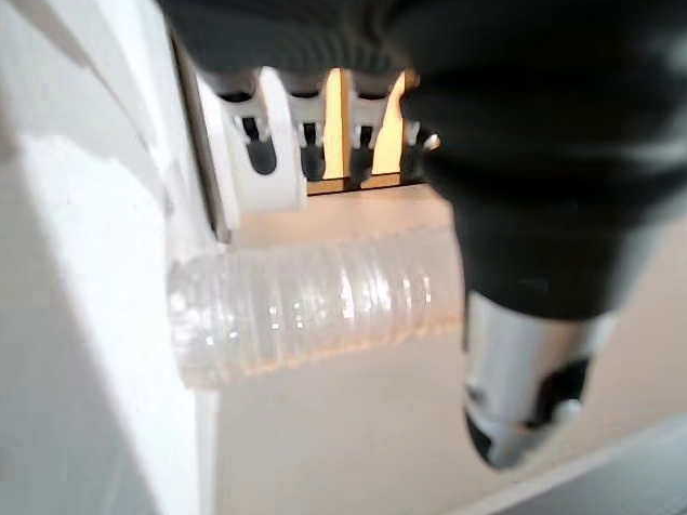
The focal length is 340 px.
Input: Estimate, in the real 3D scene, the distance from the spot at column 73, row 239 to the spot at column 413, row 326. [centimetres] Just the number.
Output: 11.5
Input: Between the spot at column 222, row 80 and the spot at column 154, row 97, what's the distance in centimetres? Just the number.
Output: 7.4
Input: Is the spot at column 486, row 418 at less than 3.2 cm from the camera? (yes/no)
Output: No
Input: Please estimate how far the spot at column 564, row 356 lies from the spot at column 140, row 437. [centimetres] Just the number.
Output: 10.6
